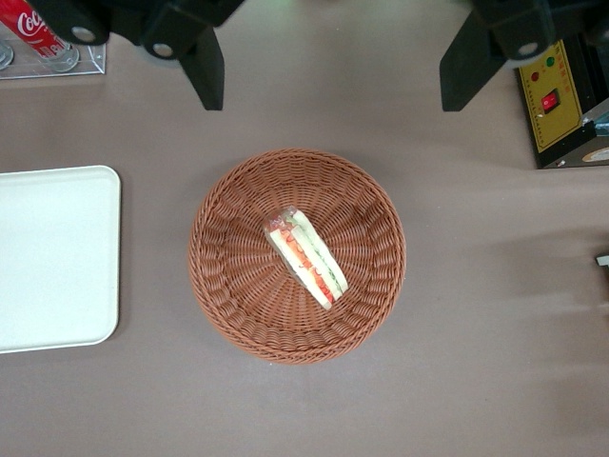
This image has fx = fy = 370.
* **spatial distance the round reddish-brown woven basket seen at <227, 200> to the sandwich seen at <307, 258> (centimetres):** 15.6
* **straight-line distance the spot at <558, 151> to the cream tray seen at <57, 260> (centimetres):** 75.6
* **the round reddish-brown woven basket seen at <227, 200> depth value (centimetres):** 53.0
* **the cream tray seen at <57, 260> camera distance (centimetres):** 53.9
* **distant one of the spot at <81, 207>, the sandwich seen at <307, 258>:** spot at <81, 207>
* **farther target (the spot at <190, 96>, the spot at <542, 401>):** spot at <190, 96>
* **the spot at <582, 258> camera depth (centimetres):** 55.9
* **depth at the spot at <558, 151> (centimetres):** 54.3
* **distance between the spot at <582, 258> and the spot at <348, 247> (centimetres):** 36.1
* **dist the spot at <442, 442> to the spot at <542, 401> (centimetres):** 15.3
